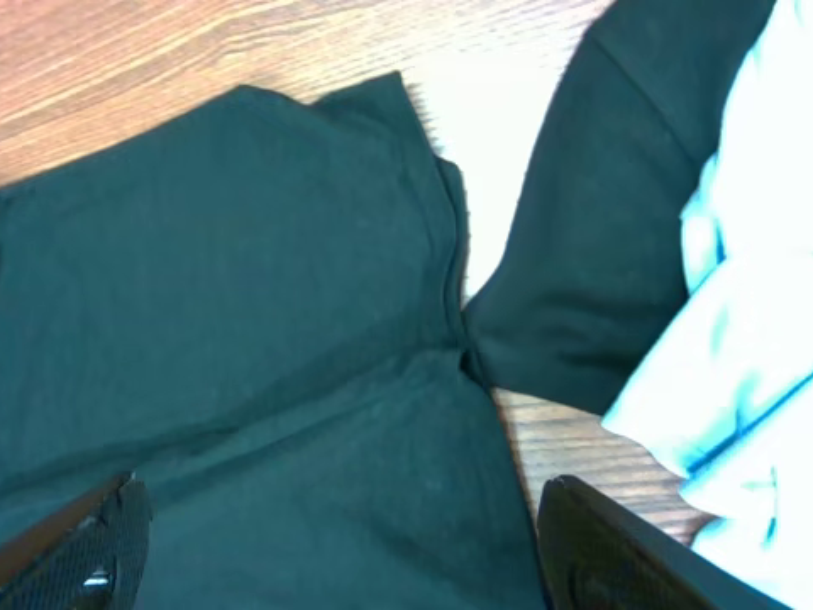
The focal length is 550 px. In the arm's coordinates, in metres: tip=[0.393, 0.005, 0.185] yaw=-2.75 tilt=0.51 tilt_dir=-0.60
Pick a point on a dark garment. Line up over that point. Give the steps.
Dark garment: pixel (578, 302)
Where the gripper would land: (456, 368)
Gap right in the picture ≈ 0.057 m
Gap up in the picture ≈ 0.034 m
Picture right, in the arm's axes = (cos(yaw), sin(yaw)) = (cos(-2.75), sin(-2.75)) = (-0.924, -0.382)
Picture up, in the arm's axes = (-sin(yaw), cos(yaw)) = (0.382, -0.924)
Move = gap right × picture right + gap up × picture up = 0.057 × (-0.924, -0.382) + 0.034 × (0.382, -0.924) = (-0.040, -0.053) m
Goal = tip + move = (0.393, 0.005) + (-0.040, -0.053) = (0.353, -0.048) m
Distance to move = √((-0.040)² + (-0.053)²) = 0.066 m
Lined up to begin with (within 0.02 m)? 0.066 ≥ 0.02, so no
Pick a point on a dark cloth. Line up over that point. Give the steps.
Dark cloth: pixel (168, 316)
Where the gripper would land: (456, 368)
Gap right in the picture ≈ -0.173 m
Gap up in the picture ≈ 0.025 m
Picture right, in the arm's axes = (cos(yaw), sin(yaw)) = (cos(-2.75), sin(-2.75)) = (-0.924, -0.382)
Picture up, in the arm's axes = (-sin(yaw), cos(yaw)) = (0.382, -0.924)
Move = gap right × picture right + gap up × picture up = -0.173 × (-0.924, -0.382) + 0.025 × (0.382, -0.924) = (0.169, 0.043) m
Goal = tip + move = (0.393, 0.005) + (0.169, 0.043) = (0.562, 0.048) m
Distance to move = √(0.169² + 0.043²) = 0.174 m
Lined up to begin with (within 0.02 m)? 0.174 ≥ 0.02, so no
